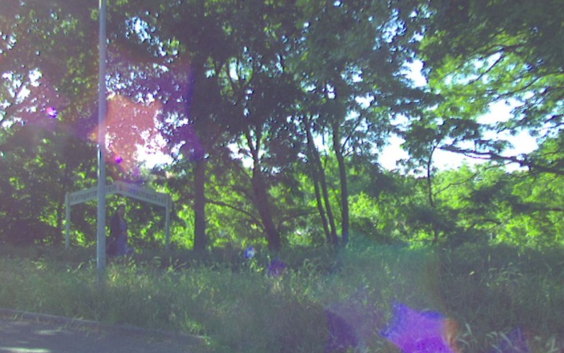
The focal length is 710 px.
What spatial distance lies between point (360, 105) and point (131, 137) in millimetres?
9196

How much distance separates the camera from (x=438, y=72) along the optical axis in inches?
1010

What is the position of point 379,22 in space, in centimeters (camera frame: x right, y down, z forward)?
(63, -99, 485)

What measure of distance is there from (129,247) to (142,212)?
38.1 ft

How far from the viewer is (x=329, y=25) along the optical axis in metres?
5.57

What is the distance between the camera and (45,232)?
2607 centimetres

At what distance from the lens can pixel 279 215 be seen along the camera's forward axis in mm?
27490

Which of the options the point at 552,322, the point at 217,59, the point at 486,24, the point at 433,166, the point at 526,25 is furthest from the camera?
the point at 433,166

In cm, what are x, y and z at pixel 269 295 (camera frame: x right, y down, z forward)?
(-18, 152, 937)

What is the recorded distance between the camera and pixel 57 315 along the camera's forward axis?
9.70 meters

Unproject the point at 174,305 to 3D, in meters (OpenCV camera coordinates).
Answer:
(-1.37, 1.60, 8.89)

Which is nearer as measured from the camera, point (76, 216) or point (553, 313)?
point (553, 313)

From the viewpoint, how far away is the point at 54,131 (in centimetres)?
1764

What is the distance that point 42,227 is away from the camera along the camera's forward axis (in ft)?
85.7

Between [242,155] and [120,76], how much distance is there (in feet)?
22.9

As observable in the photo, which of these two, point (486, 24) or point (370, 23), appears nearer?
point (370, 23)

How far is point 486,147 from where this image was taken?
22.7 metres

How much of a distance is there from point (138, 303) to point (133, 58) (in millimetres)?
10974

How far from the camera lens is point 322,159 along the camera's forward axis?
2549 centimetres

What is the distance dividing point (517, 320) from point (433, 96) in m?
20.3

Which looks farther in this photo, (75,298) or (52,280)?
(52,280)

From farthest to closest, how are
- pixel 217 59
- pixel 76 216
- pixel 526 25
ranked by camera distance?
pixel 76 216 → pixel 217 59 → pixel 526 25

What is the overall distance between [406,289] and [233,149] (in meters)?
17.6
